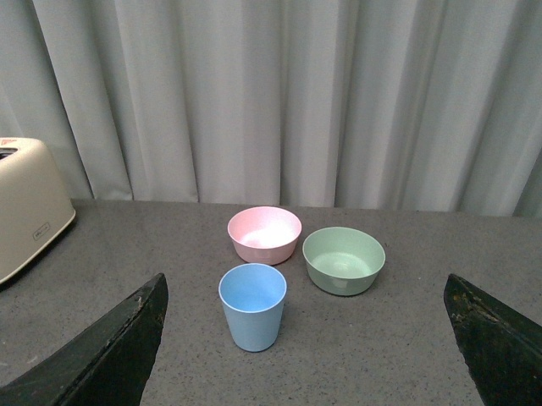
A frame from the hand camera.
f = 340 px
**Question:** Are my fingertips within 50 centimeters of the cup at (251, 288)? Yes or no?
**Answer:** Yes.

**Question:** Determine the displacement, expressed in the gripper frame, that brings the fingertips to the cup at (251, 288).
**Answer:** 3.5 centimeters left, 23.4 centimeters down, 24.3 centimeters forward.

